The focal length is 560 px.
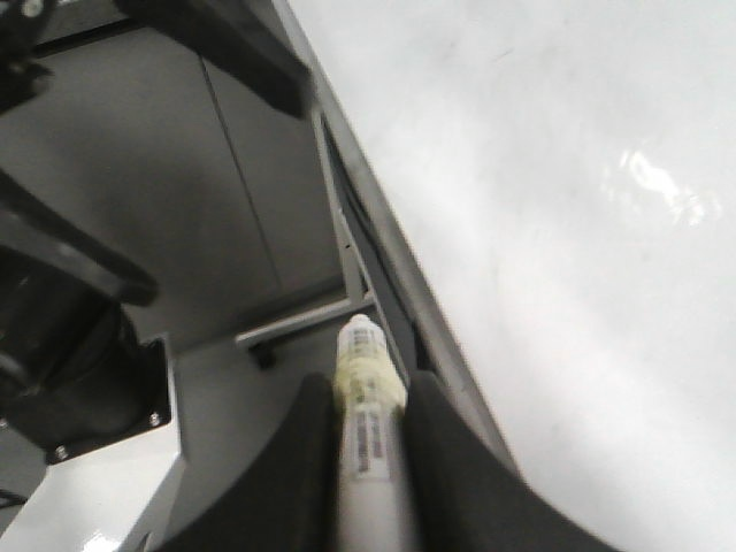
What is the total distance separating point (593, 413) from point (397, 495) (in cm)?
21.6

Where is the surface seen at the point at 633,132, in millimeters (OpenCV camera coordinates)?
(126, -63, 274)

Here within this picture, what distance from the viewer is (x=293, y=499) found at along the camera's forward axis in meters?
0.071

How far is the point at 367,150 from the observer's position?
45.5cm

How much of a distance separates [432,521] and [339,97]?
1.535 feet

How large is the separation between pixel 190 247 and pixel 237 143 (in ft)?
0.937

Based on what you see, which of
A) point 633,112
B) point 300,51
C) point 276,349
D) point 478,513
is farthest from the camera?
point 276,349

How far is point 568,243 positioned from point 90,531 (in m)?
0.392

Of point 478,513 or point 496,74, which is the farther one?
point 496,74

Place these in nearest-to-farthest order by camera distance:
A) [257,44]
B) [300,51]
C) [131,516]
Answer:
1. [257,44]
2. [131,516]
3. [300,51]

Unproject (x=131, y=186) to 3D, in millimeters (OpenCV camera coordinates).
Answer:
(-440, -141, 1036)

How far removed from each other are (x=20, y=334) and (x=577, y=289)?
1.016 feet

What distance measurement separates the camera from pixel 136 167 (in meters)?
1.006

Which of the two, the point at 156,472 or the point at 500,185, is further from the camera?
the point at 156,472

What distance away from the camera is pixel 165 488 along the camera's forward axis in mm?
432

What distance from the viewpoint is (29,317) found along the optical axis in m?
0.331

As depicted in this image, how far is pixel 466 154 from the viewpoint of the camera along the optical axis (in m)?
0.363

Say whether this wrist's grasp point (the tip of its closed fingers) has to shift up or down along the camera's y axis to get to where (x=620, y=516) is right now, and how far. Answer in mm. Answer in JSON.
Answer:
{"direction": "down", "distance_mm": 78}

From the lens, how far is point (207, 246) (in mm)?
1214

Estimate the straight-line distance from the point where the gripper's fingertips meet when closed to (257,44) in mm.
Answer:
101

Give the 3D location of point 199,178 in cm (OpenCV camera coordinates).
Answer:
(-32.8, -16.2, 107.1)

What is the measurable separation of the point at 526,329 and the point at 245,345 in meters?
1.242

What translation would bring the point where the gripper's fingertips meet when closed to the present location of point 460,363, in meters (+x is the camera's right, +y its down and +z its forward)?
(0.051, 0.027, 0.217)

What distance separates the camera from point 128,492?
0.423 m

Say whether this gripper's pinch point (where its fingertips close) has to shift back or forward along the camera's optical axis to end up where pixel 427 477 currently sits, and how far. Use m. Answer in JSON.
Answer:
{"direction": "back", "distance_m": 0.037}

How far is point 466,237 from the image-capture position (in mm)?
351

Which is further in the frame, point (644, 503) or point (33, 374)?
point (33, 374)
